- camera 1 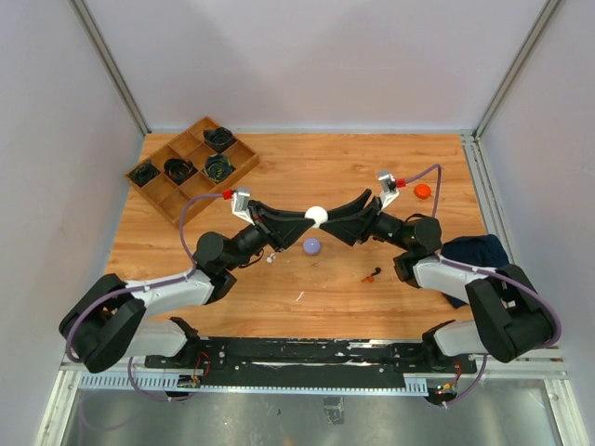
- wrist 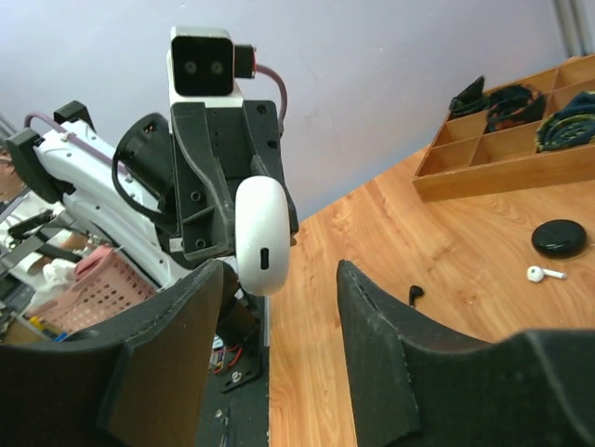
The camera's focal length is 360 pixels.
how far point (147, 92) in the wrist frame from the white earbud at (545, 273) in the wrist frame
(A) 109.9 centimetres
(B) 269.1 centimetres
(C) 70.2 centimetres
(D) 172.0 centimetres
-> C
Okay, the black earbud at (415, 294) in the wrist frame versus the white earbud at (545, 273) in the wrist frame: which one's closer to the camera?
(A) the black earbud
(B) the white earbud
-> B
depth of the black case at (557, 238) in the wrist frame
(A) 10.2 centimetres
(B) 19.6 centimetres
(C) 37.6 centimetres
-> C
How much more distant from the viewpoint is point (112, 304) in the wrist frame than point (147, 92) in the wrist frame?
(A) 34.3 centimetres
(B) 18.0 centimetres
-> B
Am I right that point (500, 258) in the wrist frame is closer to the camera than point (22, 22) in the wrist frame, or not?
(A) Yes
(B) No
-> A
